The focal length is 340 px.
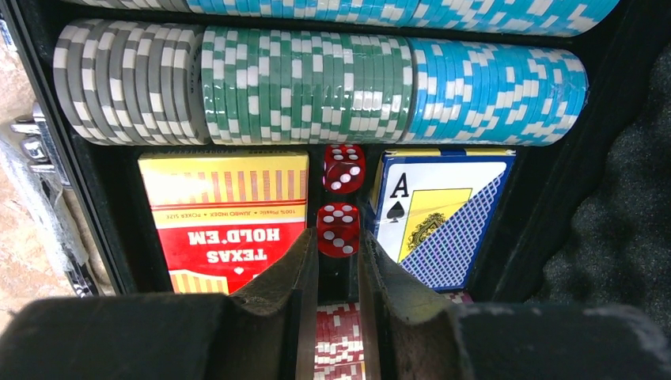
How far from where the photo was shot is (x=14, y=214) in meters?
0.161

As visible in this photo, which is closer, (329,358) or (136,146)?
(136,146)

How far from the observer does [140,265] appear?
0.146m

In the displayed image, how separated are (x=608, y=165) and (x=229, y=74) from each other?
0.161m

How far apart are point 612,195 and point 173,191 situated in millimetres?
189

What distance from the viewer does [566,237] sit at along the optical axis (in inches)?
7.00

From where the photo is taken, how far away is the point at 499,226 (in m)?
0.184

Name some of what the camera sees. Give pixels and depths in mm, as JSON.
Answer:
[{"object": "red die", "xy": [339, 228], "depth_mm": 140}, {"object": "blue-backed deck", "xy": [436, 214], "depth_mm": 173}, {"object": "case", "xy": [87, 206], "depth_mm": 127}]

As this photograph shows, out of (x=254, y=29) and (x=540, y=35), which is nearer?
(x=254, y=29)

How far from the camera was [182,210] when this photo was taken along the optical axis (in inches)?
5.69

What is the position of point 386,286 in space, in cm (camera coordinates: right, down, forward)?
(1.1, 2.2, 8.5)

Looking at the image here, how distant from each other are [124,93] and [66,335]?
0.088 meters

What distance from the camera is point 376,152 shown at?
15.0 centimetres

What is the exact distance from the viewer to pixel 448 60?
0.117 m

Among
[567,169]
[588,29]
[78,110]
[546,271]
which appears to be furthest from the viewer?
[546,271]

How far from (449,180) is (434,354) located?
13.6cm

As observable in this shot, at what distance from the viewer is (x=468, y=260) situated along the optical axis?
0.641 feet

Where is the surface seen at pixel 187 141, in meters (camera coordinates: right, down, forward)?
(-0.052, -0.018, 0.115)
